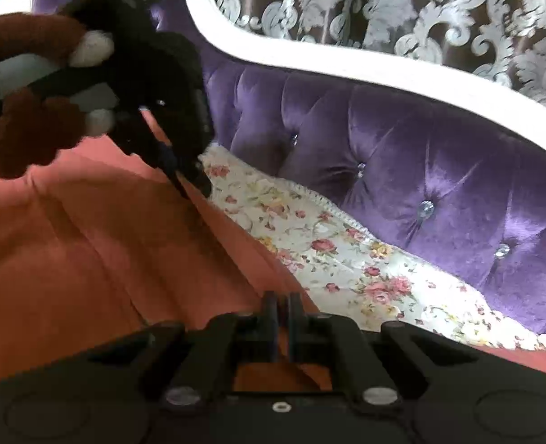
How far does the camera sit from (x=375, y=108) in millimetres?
331

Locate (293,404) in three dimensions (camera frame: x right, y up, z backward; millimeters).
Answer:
(4, -34, -55)

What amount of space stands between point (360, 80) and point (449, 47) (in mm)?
113

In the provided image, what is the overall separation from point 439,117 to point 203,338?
0.31 meters

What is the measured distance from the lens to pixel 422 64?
1.026 feet

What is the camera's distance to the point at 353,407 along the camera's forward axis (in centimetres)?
5.3

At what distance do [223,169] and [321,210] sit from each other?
127mm

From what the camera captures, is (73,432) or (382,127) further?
(382,127)

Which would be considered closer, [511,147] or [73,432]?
[73,432]

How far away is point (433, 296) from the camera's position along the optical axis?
27.3 cm

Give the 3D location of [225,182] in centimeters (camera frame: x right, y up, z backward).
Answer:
(-5.2, 4.3, -36.5)

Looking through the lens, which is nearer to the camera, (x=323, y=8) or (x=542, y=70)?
(x=542, y=70)

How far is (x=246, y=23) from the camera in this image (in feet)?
1.64

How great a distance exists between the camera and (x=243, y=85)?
1.447 ft

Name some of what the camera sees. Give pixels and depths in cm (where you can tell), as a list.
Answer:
- floral white sheet (342, 257): 30.0 cm
- salmon-pink cloth pants (50, 247)

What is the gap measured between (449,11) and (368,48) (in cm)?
11.7

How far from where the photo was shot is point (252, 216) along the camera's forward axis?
322mm

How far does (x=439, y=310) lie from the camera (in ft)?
0.86
